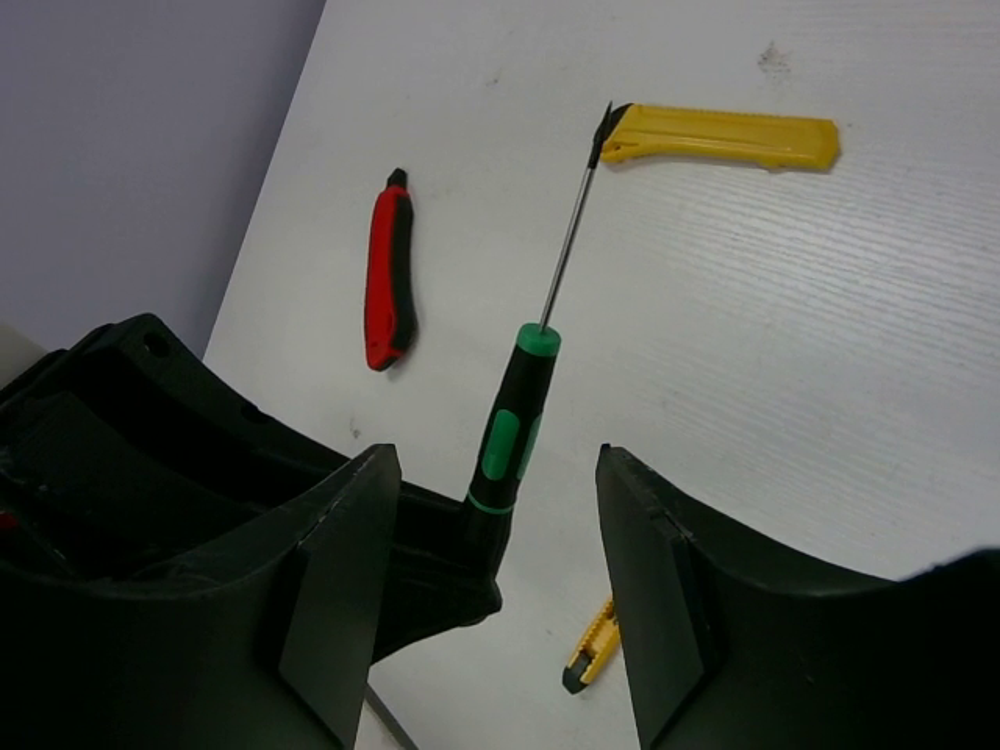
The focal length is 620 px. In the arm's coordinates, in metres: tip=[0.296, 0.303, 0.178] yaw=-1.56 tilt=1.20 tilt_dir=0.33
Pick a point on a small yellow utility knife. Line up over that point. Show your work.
Small yellow utility knife: pixel (772, 141)
Where the gripper would land: (506, 459)
Error right in the picture: about 0.033 m
Error up in the picture: about 0.158 m
Picture right, in the arm's axes = (cos(yaw), sin(yaw)) = (cos(-1.56), sin(-1.56)) = (0.011, -1.000)
Picture up, in the arm's axes = (-sin(yaw), cos(yaw)) = (1.000, 0.011)
Move = error right * picture right + error up * picture up = 0.033 * (0.011, -1.000) + 0.158 * (1.000, 0.011) = (0.158, -0.031) m
New position = tip + move = (0.296, 0.303) + (0.158, -0.031) = (0.454, 0.272) m
Length of the move = sqrt(0.158^2 + (-0.031)^2) = 0.161 m
Lined up to begin with (within 0.02 m)? 0.161 >= 0.02, so no
